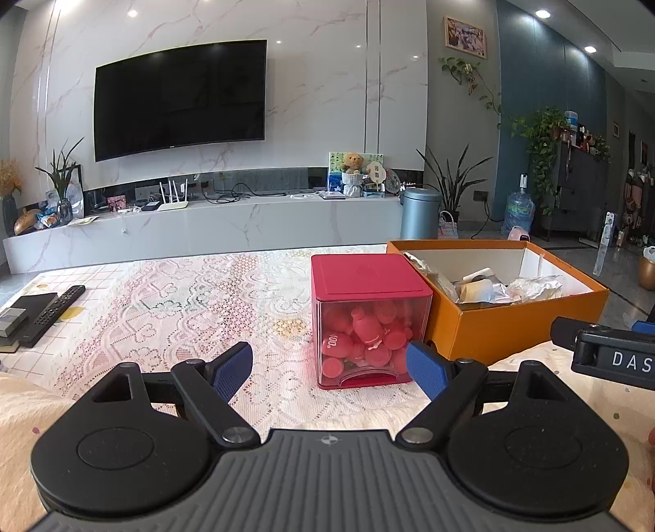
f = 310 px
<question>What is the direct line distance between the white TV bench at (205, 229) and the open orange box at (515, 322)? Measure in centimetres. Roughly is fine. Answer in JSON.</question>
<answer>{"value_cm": 176}</answer>
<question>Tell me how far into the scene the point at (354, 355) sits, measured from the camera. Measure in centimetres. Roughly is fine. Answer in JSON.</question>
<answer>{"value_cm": 31}</answer>
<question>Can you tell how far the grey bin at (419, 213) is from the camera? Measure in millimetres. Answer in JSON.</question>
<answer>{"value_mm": 1759}</answer>
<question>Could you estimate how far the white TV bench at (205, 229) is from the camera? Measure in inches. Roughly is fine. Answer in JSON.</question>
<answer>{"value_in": 68}</answer>
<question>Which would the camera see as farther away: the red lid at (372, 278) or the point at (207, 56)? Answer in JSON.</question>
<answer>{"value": "point at (207, 56)"}</answer>
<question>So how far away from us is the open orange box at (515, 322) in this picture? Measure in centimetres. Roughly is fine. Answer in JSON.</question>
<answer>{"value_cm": 27}</answer>
